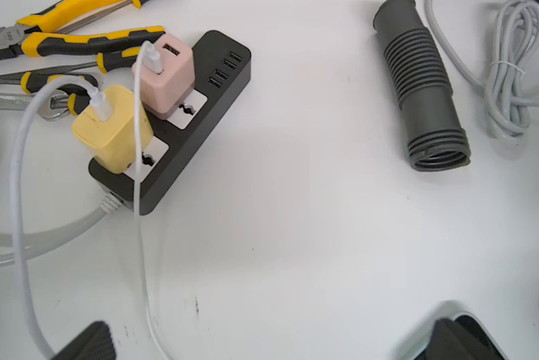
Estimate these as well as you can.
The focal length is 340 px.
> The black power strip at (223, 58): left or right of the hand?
left
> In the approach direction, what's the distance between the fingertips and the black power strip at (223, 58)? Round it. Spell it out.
nine inches
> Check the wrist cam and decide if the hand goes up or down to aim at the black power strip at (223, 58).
up
